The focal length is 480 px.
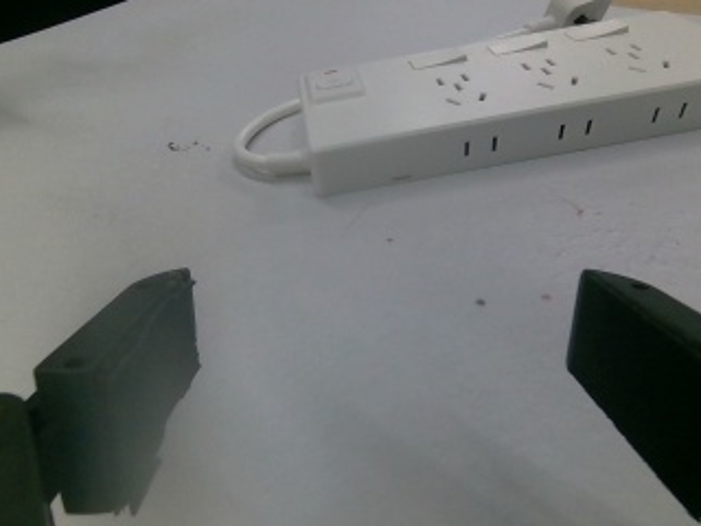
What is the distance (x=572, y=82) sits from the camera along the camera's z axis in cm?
22.2

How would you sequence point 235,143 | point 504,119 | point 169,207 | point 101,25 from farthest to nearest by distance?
point 101,25
point 235,143
point 169,207
point 504,119

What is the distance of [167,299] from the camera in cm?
8.5

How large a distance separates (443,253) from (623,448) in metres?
0.087

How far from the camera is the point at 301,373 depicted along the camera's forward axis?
15.2 cm

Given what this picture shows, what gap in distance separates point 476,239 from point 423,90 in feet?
0.285

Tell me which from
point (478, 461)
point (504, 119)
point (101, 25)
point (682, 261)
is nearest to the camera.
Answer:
point (478, 461)

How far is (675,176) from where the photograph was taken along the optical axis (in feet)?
0.662

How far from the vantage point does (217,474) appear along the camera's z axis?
0.131m

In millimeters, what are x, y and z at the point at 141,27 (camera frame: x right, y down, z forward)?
(-203, -229, 454)

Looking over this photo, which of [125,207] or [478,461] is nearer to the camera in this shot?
[478,461]

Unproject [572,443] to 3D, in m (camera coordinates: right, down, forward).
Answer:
(0.059, 0.048, 0.127)

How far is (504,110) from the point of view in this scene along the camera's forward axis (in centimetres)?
20.9

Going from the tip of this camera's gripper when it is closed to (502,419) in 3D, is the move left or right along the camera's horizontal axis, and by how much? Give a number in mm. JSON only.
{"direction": "right", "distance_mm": 37}

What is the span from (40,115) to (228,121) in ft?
0.502

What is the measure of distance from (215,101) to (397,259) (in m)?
0.196

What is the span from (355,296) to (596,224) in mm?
98

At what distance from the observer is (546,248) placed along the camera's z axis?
0.180 meters

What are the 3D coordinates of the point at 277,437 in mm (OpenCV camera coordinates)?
(-21, 50, 137)

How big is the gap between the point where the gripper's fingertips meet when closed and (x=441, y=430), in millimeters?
48

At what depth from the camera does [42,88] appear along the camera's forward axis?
0.367m

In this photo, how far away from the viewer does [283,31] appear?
394 mm

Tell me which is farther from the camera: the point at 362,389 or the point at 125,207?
the point at 125,207

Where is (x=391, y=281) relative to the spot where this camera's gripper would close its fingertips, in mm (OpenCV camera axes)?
(9, -2, 64)

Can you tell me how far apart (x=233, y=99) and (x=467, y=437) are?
26.1 centimetres

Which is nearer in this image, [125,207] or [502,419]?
[502,419]

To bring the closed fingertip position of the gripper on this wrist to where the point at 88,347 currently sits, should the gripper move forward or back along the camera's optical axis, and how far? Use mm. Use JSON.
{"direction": "back", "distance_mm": 45}
